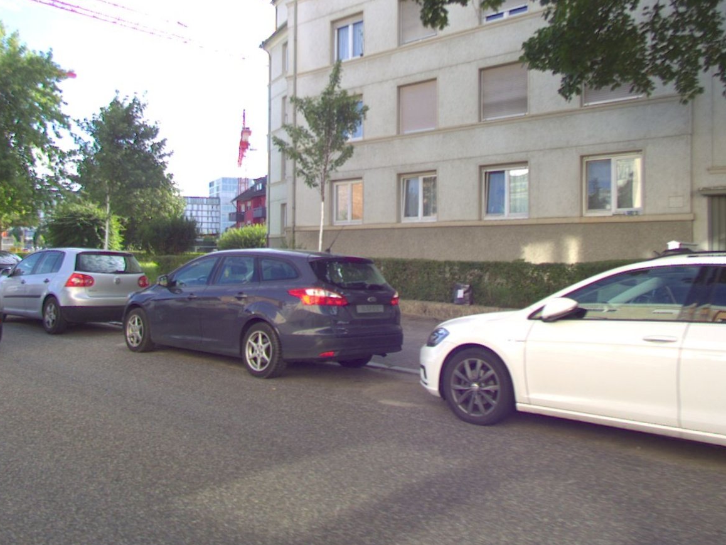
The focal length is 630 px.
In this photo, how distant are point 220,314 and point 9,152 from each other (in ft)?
68.5

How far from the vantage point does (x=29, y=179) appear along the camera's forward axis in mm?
26612

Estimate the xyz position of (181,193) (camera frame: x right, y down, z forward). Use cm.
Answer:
(-1349, -565, 4532)

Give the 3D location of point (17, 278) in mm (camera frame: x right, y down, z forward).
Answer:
(-4430, 78, 7785)

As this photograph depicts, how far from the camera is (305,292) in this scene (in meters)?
6.71

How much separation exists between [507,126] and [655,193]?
15.3 feet

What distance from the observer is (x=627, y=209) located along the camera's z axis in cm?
1706

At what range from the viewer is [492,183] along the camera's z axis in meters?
20.1

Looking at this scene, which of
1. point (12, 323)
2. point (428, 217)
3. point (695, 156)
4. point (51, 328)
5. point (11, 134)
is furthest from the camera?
point (11, 134)

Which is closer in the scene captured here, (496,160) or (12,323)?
(12,323)

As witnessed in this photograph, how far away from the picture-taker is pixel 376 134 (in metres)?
22.1

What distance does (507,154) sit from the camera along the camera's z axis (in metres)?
19.1

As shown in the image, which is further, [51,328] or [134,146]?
[134,146]

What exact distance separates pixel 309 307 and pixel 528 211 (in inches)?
534

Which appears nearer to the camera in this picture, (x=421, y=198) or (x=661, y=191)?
(x=661, y=191)

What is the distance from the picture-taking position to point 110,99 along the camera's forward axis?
18393 millimetres

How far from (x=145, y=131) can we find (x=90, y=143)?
2.71m

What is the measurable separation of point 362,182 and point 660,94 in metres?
9.99

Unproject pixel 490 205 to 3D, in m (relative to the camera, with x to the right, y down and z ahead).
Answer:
(4.02, -2.10, 20.11)

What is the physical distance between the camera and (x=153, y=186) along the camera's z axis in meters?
18.4

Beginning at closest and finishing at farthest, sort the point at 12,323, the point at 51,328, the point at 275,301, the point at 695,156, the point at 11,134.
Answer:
the point at 275,301
the point at 12,323
the point at 51,328
the point at 695,156
the point at 11,134

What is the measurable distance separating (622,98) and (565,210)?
328 cm

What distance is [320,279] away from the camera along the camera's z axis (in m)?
6.77
